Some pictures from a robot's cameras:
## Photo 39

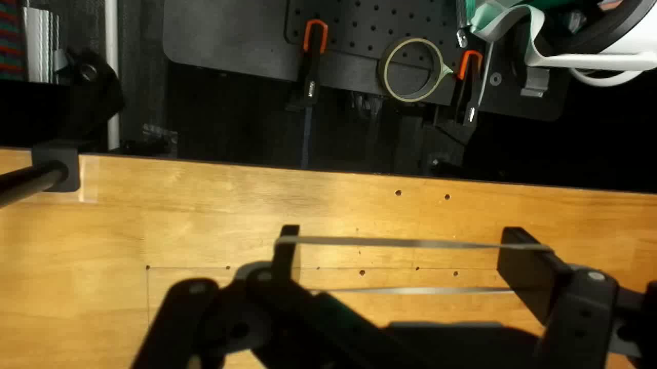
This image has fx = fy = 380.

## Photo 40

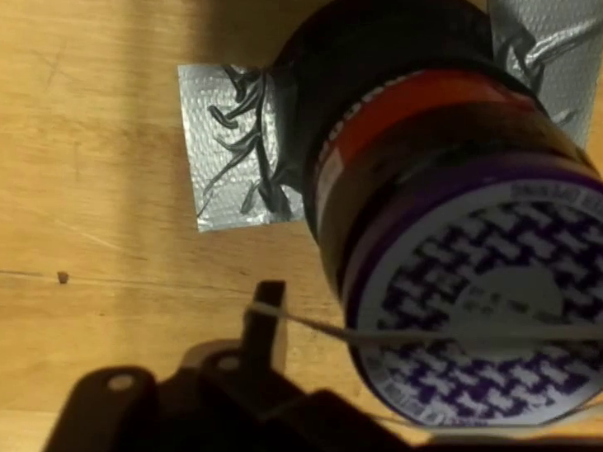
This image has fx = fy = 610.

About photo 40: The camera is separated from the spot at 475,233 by 114 mm.
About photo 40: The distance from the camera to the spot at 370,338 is 122 mm.
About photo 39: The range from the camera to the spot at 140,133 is 1164 mm.
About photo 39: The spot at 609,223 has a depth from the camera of 661 mm.
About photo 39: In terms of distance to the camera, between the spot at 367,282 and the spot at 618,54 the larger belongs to the spot at 367,282.
